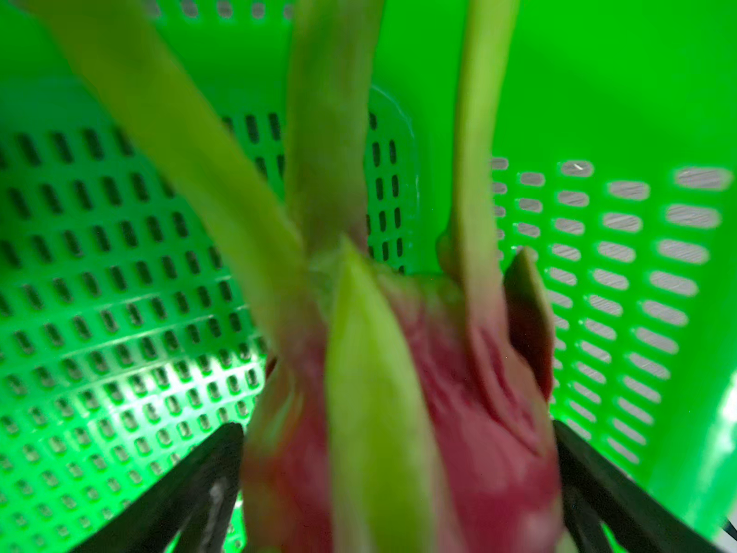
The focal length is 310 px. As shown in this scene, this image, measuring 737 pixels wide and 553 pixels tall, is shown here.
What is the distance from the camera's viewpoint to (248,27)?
0.074 metres

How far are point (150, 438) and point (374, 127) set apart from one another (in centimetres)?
13.1

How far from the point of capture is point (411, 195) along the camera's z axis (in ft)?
0.393

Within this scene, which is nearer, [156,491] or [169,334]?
[156,491]

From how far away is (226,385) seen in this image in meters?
0.121

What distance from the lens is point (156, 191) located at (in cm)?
9.2

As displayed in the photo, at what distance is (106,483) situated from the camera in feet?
0.390

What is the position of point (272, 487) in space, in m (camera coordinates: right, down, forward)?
(-0.019, 0.039, 0.064)

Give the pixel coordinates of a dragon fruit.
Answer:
(437,431)

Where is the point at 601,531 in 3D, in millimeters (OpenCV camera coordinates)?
(59, 60, 76)

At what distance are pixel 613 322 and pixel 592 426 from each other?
0.118 feet

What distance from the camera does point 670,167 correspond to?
5.9cm

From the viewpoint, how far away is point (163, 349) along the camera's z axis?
0.357ft

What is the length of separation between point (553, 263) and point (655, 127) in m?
0.040

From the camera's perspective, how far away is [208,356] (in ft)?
0.377

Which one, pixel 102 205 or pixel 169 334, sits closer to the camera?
pixel 102 205

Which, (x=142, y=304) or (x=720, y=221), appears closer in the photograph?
(x=720, y=221)

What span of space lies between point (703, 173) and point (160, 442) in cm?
17.3
